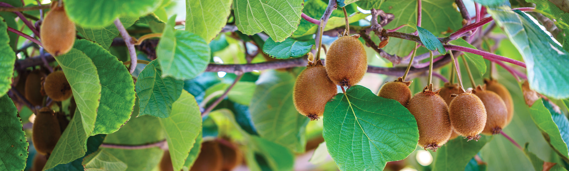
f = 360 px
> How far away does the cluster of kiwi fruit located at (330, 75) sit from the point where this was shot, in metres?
That's 0.37m.
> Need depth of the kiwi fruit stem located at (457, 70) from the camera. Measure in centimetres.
It's roughly 38cm from the lens.
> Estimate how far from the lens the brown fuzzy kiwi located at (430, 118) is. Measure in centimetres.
The brown fuzzy kiwi located at (430, 118) sits about 38cm away.
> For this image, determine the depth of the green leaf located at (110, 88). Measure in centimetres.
About 36cm.
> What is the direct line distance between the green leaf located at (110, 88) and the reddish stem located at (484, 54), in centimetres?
I'd say 38cm.
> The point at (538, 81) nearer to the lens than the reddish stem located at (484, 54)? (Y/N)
Y
